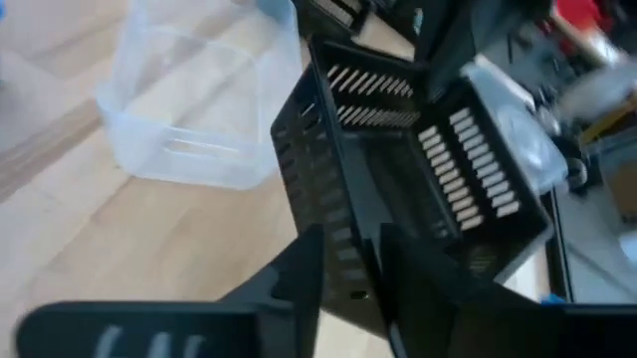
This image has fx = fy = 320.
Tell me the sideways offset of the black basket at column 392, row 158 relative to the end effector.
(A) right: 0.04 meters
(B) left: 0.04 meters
A
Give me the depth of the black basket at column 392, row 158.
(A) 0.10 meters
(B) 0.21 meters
B
